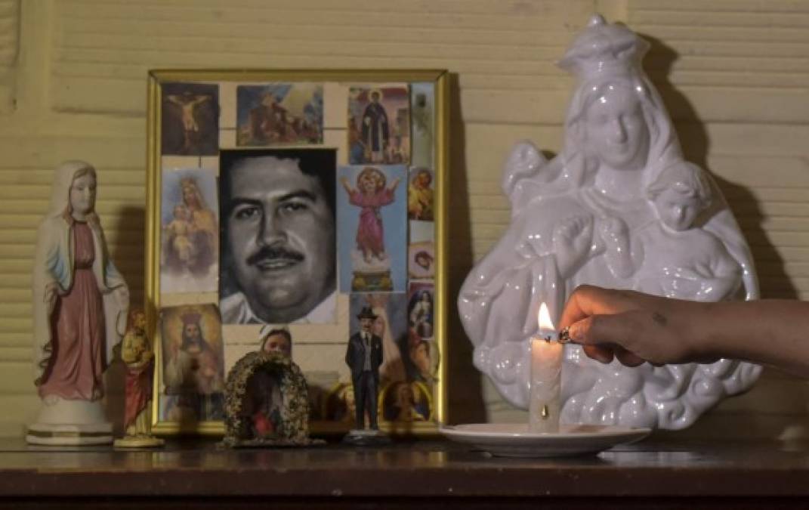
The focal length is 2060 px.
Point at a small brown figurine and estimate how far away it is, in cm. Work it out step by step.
Pixel: (137, 384)
Edges: (137, 309), (139, 446)
Size in the image = sqrt((139 - 137)^2 + (446 - 309)^2) = 137 px
Actual size: about 11.0 cm
Depth = focal length * actual size / size in the image = 2060 * 11.0 / 137 = 165.4 cm
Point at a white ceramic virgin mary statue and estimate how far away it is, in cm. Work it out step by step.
Pixel: (610, 242)
Edges: (606, 423), (613, 25)
Size in the image = sqrt((613 - 606)^2 + (423 - 25)^2) = 398 px
Actual size: about 33.1 cm
Depth = focal length * actual size / size in the image = 2060 * 33.1 / 398 = 171.3 cm
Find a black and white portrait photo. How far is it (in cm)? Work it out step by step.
Pixel: (277, 236)
Edges: (277, 149), (277, 322)
Size in the image = 322 - 149 = 173 px
Actual size: about 14.7 cm
Depth = focal length * actual size / size in the image = 2060 * 14.7 / 173 = 175.0 cm
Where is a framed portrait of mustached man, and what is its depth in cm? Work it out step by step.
Pixel: (300, 241)
Edges: (281, 72), (319, 432)
Size in the image = sqrt((319 - 281)^2 + (432 - 72)^2) = 362 px
Actual size: about 30.8 cm
Depth = focal length * actual size / size in the image = 2060 * 30.8 / 362 = 175.3 cm
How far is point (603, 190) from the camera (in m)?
1.743
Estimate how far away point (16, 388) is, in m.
1.789
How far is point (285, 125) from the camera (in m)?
1.776
